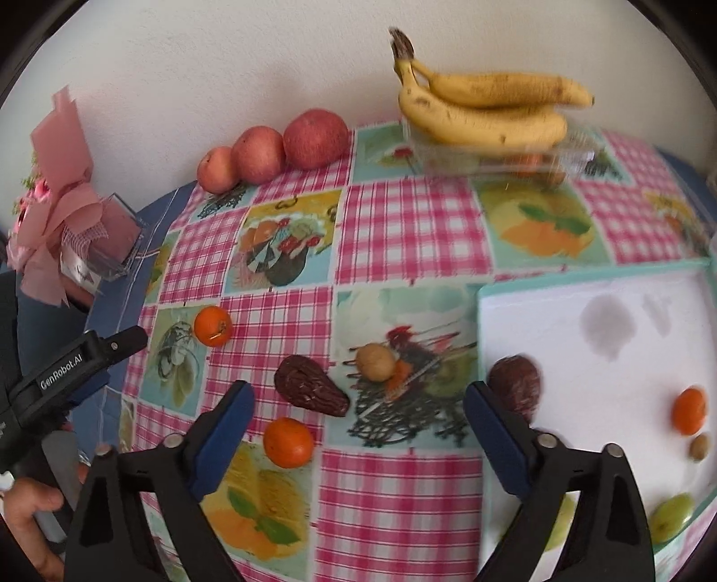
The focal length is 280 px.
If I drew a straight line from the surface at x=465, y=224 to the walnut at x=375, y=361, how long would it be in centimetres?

Just about 13.3 cm.

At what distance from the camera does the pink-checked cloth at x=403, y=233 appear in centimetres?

It's 21.7 cm away.

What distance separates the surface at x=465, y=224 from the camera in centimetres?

Roughly 20.5 cm from the viewpoint.

